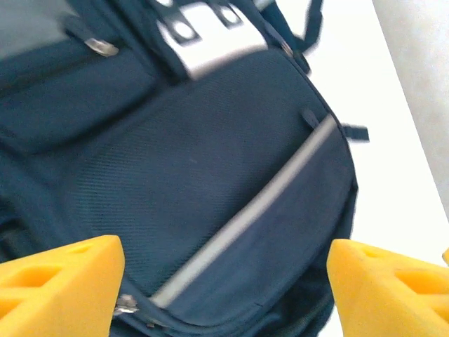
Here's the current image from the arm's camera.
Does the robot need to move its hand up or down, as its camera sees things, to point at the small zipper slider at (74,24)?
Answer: up
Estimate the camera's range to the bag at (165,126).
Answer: 19.4 cm
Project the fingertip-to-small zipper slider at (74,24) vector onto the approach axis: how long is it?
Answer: 15.0 cm
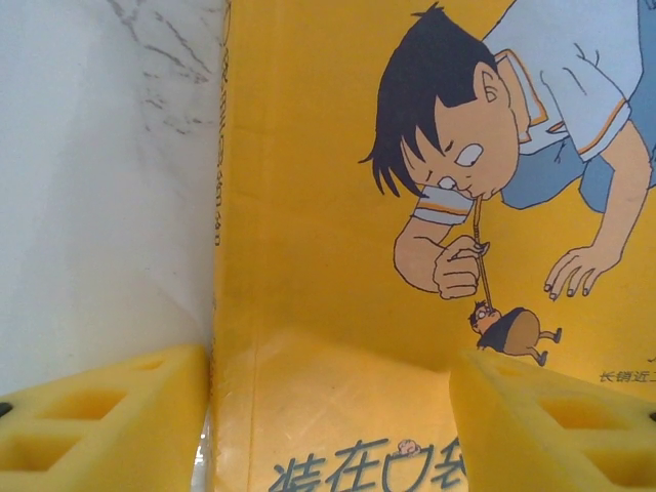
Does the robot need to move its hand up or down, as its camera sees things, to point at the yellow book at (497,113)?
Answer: up
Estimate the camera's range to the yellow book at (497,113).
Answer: 8.5 cm
